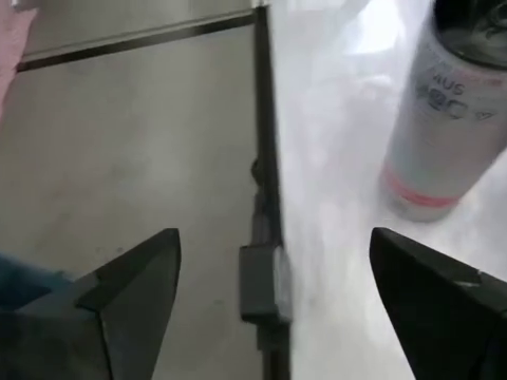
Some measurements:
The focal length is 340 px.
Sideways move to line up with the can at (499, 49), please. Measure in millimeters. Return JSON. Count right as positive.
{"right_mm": 81}
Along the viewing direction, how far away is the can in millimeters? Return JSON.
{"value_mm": 122}
